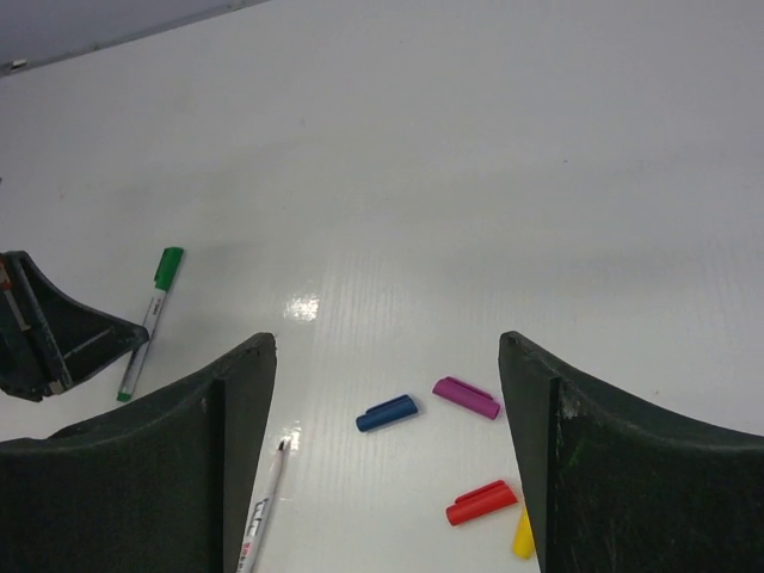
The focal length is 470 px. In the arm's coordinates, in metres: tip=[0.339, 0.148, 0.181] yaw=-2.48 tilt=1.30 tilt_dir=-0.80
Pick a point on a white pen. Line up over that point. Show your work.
White pen: pixel (253, 537)
Where the gripper would land: (482, 409)
Gap right in the picture: about -0.159 m
Gap up in the picture: about -0.075 m
Picture right, in the arm's axes = (cos(yaw), sin(yaw)) = (cos(-2.48), sin(-2.48)) = (-0.789, -0.614)
Picture up, in the arm's axes = (-sin(yaw), cos(yaw)) = (0.614, -0.789)
Move = gap right * picture right + gap up * picture up = -0.159 * (-0.789, -0.614) + (-0.075) * (0.614, -0.789) = (0.079, 0.157) m
Target = tip + move = (0.339, 0.148) + (0.079, 0.157) = (0.418, 0.305) m
Length of the move = sqrt(0.079^2 + 0.157^2) = 0.176 m
Lined up before the move (within 0.02 m)? 0.176 >= 0.02, so no
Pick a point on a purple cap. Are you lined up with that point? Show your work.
Purple cap: pixel (449, 388)
Where the gripper would land: (482, 409)
Gap right in the picture: about -0.020 m
Gap up in the picture: about 0.014 m
Picture right, in the arm's axes = (cos(yaw), sin(yaw)) = (cos(-2.48), sin(-2.48)) = (-0.789, -0.614)
Picture up, in the arm's axes = (-sin(yaw), cos(yaw)) = (0.614, -0.789)
Move = gap right * picture right + gap up * picture up = -0.020 * (-0.789, -0.614) + 0.014 * (0.614, -0.789) = (0.024, 0.001) m
Target = tip + move = (0.339, 0.148) + (0.024, 0.001) = (0.363, 0.149) m
Length of the move = sqrt(0.024^2 + 0.001^2) = 0.024 m
Lined up (within 0.02 m)? 0.024 >= 0.02, so no
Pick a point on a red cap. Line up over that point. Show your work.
Red cap: pixel (494, 496)
Where the gripper would land: (482, 409)
Gap right in the picture: about 0.003 m
Gap up in the picture: about -0.048 m
Picture right, in the arm's axes = (cos(yaw), sin(yaw)) = (cos(-2.48), sin(-2.48)) = (-0.789, -0.614)
Picture up, in the arm's axes = (-sin(yaw), cos(yaw)) = (0.614, -0.789)
Move = gap right * picture right + gap up * picture up = 0.003 * (-0.789, -0.614) + (-0.048) * (0.614, -0.789) = (-0.032, 0.036) m
Target = tip + move = (0.339, 0.148) + (-0.032, 0.036) = (0.307, 0.184) m
Length of the move = sqrt((-0.032)^2 + 0.036^2) = 0.048 m
Lined up before the move (within 0.02 m)? 0.048 >= 0.02, so no
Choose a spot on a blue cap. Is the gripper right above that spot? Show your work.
Blue cap: pixel (401, 406)
Where the gripper would land: (482, 409)
Gap right in the picture: about -0.052 m
Gap up in the picture: about 0.005 m
Picture right, in the arm's axes = (cos(yaw), sin(yaw)) = (cos(-2.48), sin(-2.48)) = (-0.789, -0.614)
Picture up, in the arm's axes = (-sin(yaw), cos(yaw)) = (0.614, -0.789)
Move = gap right * picture right + gap up * picture up = -0.052 * (-0.789, -0.614) + 0.005 * (0.614, -0.789) = (0.044, 0.028) m
Target = tip + move = (0.339, 0.148) + (0.044, 0.028) = (0.383, 0.176) m
Length of the move = sqrt(0.044^2 + 0.028^2) = 0.052 m
Lined up (within 0.02 m)? 0.052 >= 0.02, so no
